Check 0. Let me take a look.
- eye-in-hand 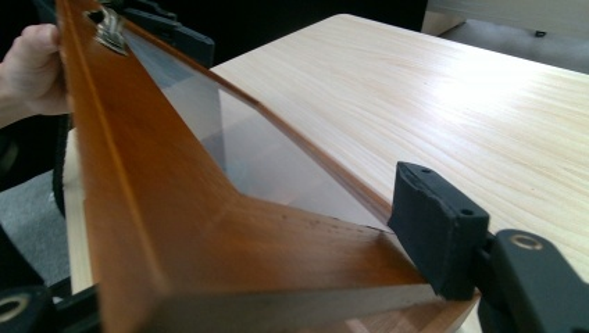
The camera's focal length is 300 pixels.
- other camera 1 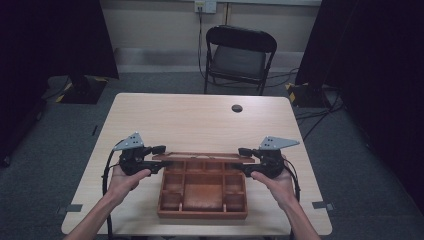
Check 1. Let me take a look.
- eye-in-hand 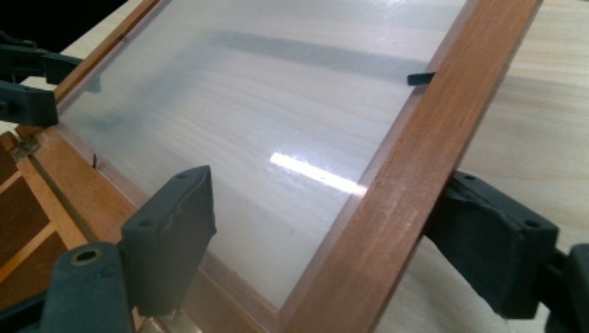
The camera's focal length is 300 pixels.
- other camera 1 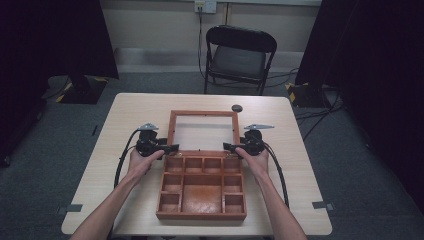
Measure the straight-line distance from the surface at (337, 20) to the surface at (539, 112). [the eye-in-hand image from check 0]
My estimate is 438 millimeters.
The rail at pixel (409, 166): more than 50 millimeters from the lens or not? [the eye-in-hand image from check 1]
yes
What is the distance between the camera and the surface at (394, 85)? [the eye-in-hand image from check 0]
Maybe 428 millimeters.
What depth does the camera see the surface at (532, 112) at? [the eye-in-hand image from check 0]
Depth: 340 millimeters.
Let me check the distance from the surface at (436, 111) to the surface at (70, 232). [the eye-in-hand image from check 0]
Approximately 446 millimeters.
